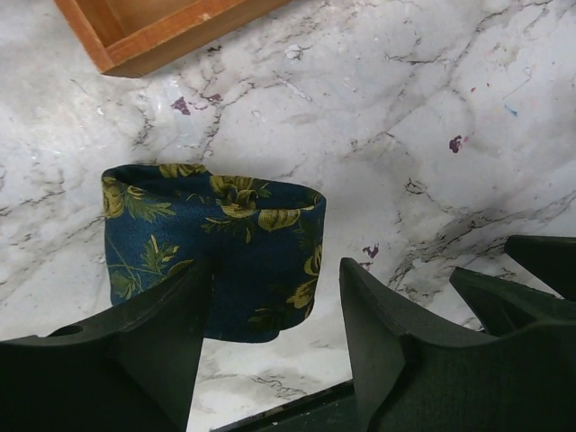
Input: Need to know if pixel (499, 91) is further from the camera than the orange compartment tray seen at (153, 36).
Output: yes
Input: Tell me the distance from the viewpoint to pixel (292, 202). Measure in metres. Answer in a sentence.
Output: The camera is separated from pixel (292, 202) by 0.172 m.
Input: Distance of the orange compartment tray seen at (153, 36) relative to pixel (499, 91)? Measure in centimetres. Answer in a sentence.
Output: The real-world distance between pixel (499, 91) and the orange compartment tray seen at (153, 36) is approximately 18.0 cm.
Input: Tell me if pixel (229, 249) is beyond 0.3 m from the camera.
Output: no
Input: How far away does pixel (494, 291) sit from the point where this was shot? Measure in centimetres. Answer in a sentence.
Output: Pixel (494, 291) lies at roughly 17.2 cm from the camera.
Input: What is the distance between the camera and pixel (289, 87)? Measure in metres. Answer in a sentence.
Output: The camera sees pixel (289, 87) at a depth of 0.180 m.
